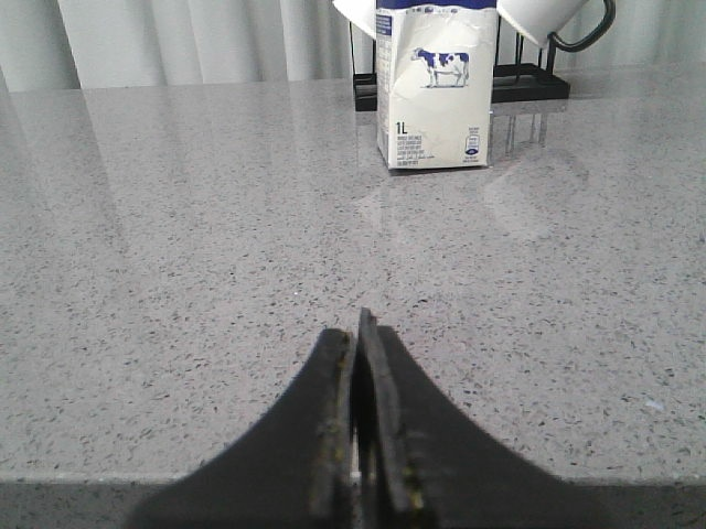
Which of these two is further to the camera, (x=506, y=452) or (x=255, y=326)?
(x=255, y=326)

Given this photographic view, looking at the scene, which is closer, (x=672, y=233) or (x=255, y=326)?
(x=255, y=326)

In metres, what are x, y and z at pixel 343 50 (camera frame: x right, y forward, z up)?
(-0.014, 0.745, 0.261)

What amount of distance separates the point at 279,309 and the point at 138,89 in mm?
588

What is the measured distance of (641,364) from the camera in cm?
21.1

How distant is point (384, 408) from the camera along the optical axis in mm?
83

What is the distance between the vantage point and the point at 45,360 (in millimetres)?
234

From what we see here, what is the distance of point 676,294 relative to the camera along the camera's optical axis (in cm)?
25.1

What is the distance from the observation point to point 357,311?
25.2cm

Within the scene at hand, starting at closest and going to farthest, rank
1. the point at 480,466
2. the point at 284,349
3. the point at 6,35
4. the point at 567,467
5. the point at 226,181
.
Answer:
1. the point at 480,466
2. the point at 567,467
3. the point at 284,349
4. the point at 226,181
5. the point at 6,35

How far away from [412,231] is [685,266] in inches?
5.56

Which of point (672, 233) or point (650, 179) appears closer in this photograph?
point (672, 233)

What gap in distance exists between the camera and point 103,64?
0.74 meters

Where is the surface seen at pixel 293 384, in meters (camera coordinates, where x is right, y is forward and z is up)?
(-0.010, 0.091, -0.024)

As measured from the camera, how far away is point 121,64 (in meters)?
0.74

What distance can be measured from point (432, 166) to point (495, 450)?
1.126 feet

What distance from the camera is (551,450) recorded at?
17.8cm

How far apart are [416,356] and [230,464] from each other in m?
0.16

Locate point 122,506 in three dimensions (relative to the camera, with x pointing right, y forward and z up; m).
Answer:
(-0.076, 0.179, -0.088)

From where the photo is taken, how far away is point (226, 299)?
26.8 centimetres

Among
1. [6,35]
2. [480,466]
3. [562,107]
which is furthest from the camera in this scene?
[6,35]

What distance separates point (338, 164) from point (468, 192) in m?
0.11

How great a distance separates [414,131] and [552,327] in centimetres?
19.6
